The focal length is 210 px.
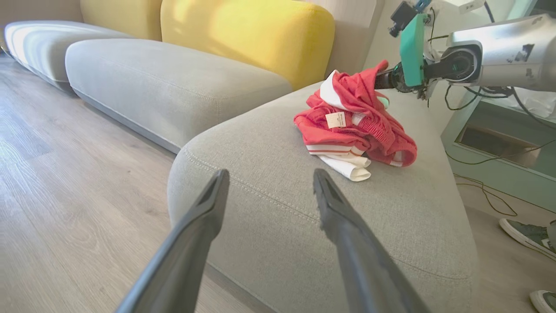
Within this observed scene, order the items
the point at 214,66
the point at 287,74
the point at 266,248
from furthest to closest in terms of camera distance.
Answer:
the point at 287,74
the point at 214,66
the point at 266,248

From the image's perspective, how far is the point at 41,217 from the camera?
1.865ft

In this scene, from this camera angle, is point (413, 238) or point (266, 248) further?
point (266, 248)

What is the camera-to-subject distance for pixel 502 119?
3.296 ft

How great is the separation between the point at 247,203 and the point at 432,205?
282mm

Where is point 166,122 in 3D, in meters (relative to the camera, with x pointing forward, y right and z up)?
(0.764, -0.397, 0.101)

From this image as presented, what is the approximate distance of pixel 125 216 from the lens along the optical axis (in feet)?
2.036

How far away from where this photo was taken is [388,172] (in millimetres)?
362

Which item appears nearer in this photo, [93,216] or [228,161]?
[228,161]

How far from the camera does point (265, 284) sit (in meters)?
0.349

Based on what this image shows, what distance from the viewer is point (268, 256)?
1.062 feet

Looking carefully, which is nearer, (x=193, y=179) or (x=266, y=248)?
(x=266, y=248)

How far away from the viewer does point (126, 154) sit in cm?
86.2

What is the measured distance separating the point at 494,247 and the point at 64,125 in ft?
6.223

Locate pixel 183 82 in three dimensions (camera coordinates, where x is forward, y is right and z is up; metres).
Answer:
(0.706, -0.309, 0.225)

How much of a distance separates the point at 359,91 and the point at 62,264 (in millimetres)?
750

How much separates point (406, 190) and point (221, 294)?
0.453 m

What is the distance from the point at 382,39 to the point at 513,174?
0.996 metres

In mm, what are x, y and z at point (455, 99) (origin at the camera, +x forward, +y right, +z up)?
(1132, 981, 280)

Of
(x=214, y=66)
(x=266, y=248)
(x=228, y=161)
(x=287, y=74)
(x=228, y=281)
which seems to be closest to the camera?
(x=266, y=248)

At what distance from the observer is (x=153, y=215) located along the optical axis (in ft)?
2.098

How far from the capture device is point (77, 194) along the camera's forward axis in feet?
2.163

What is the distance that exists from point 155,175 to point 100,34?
1114mm
